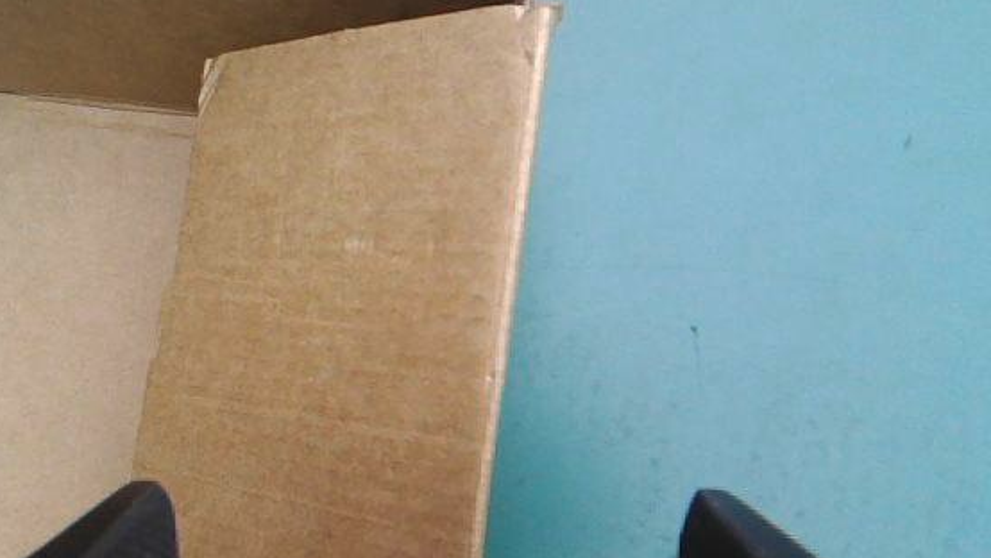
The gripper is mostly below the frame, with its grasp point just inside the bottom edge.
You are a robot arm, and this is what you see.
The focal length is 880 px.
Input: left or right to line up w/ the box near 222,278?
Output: left
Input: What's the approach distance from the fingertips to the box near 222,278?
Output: 7.9cm
